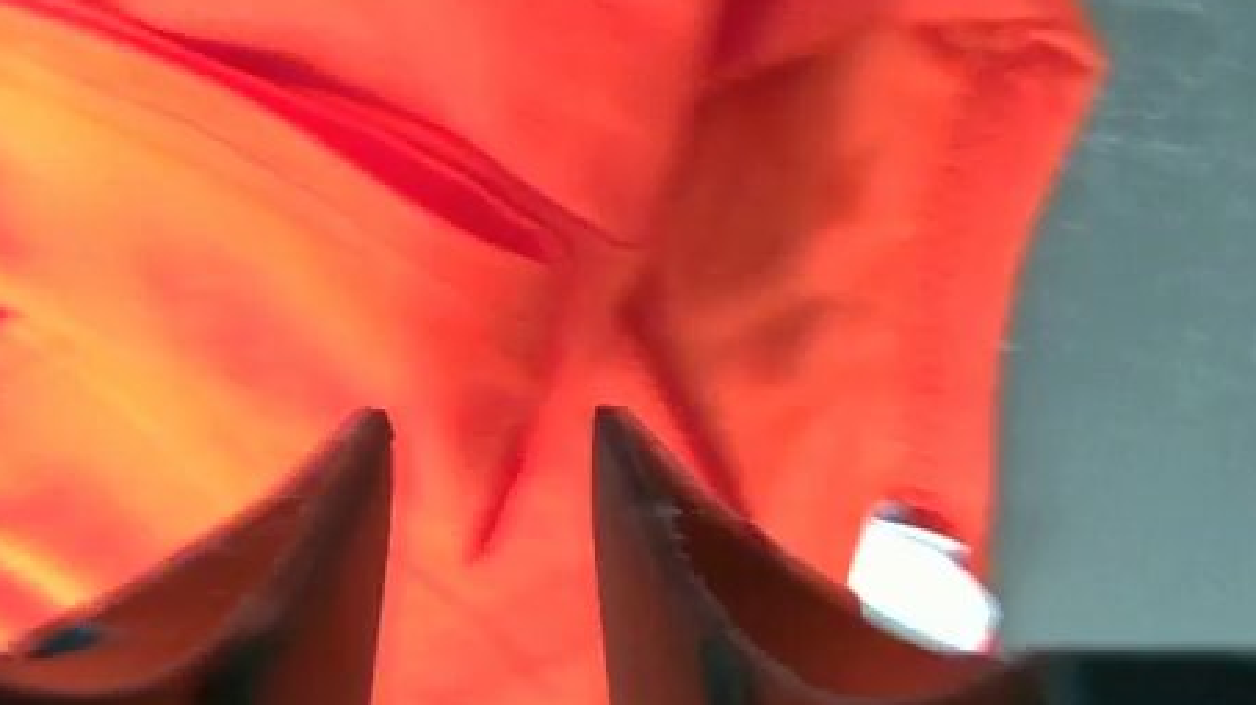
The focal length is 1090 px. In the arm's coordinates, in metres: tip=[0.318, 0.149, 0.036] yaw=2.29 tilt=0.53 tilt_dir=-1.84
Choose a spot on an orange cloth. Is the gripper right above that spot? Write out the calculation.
Orange cloth: pixel (195, 37)
Where the gripper would land: (503, 408)
Error right in the picture ≈ -0.045 m
Error up in the picture ≈ 0.049 m
Picture right, in the arm's axes = (cos(yaw), sin(yaw)) = (cos(2.29), sin(2.29)) = (-0.659, 0.752)
Picture up, in the arm's axes = (-sin(yaw), cos(yaw)) = (-0.752, -0.659)
Move = error right · picture right + error up · picture up = -0.045 · (-0.659, 0.752) + 0.049 · (-0.752, -0.659) = (-0.007, -0.066) m
Goal = tip + move = (0.318, 0.149) + (-0.007, -0.066) = (0.311, 0.083) m
Distance to move = √((-0.007)² + (-0.066)²) = 0.066 m
Lined up (within 0.02 m)? 0.066 ≥ 0.02, so no
